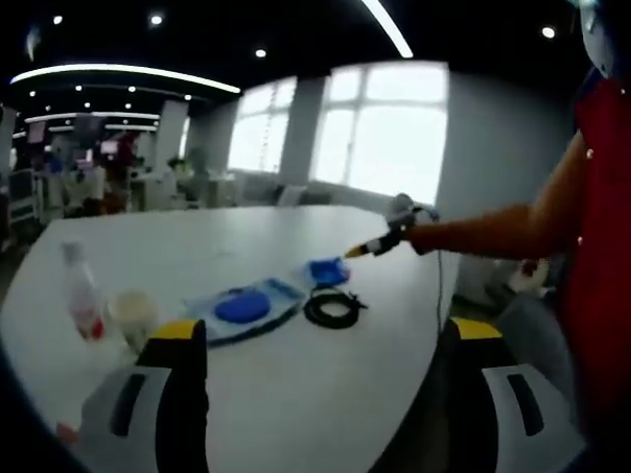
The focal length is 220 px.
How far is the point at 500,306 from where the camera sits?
52.70 inches

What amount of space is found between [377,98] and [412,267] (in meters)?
2.472

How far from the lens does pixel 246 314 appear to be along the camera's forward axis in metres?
0.346

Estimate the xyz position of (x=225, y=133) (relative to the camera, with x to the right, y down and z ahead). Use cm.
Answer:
(-208.7, -233.5, 437.9)

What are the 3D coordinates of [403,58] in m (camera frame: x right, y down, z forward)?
(1.085, -2.223, 1.951)

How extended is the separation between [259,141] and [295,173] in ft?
3.844

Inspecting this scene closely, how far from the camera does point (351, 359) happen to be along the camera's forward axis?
29.8 cm

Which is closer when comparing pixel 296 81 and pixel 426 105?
pixel 426 105

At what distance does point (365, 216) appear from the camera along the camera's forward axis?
5.721 ft

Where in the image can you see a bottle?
(80, 292)

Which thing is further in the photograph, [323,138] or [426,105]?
[323,138]

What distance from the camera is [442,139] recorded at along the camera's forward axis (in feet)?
6.346

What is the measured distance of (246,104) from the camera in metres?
3.928

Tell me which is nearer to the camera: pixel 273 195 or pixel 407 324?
pixel 407 324

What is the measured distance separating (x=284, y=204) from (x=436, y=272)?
1.185 metres

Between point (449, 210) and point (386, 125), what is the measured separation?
4.070 ft

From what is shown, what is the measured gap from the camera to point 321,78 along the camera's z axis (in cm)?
274.6

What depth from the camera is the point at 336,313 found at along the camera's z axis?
16.48 inches
